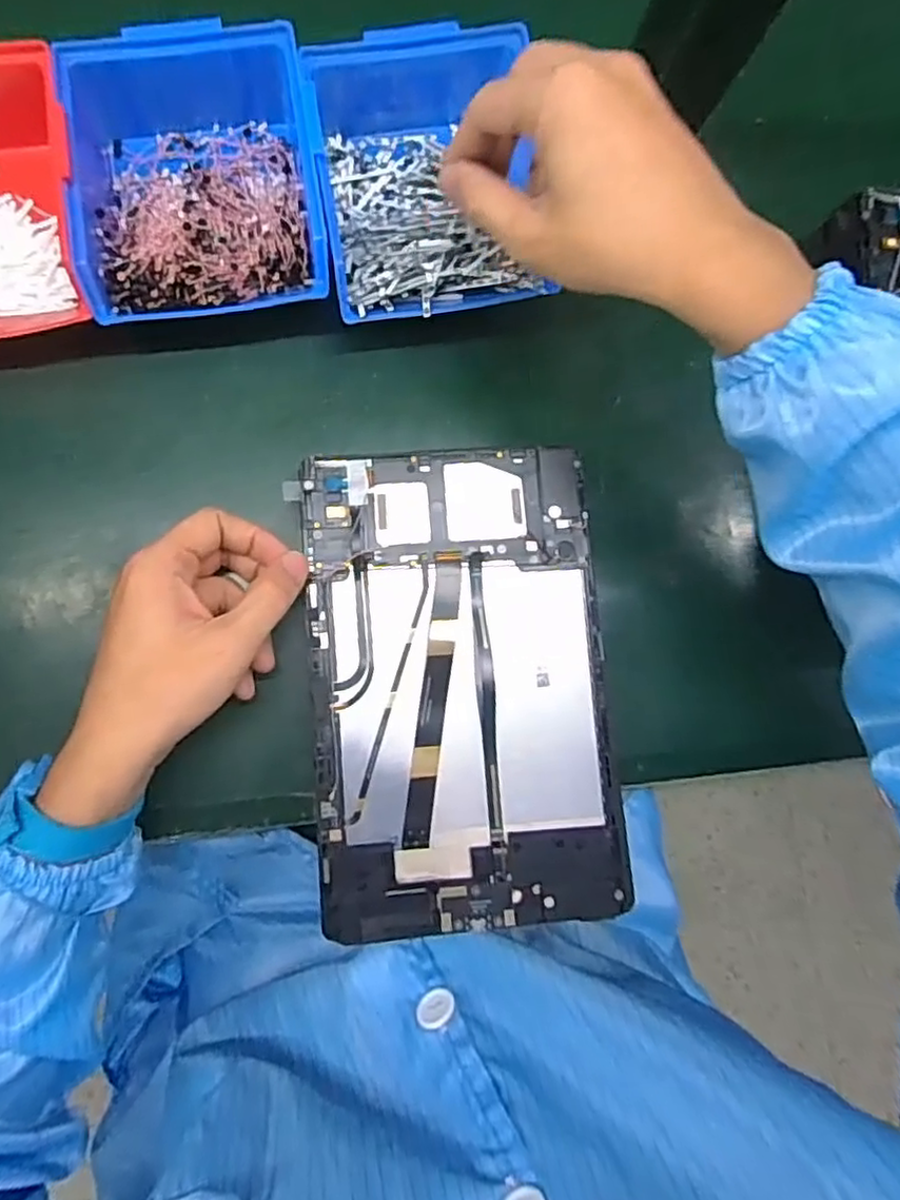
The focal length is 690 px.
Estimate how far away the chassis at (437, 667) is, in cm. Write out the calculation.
Opposite edges: (431, 452), (481, 929)
Real span: about 24.5 cm
Apparent span = sqrt((481 - 431)^2 + (929 - 452)^2) = 480 px
Distance = focal length * real span / apparent span = 690 * 24.5 / 480 = 35.2 cm
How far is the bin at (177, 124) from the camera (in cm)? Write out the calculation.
Opposite edges: (171, 24), (204, 316)
Real span: about 15.8 cm
Apparent span = sqrt((204 - 171)^2 + (316 - 24)^2) = 294 px
Distance = focal length * real span / apparent span = 690 * 15.8 / 294 = 37.1 cm
